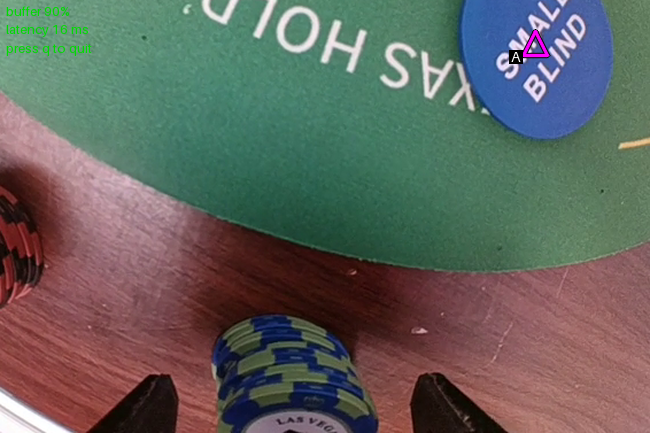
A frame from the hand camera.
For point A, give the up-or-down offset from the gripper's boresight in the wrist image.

up: 3.5 inches

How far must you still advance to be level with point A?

0.9 inches

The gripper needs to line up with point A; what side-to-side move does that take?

right: 2.3 inches

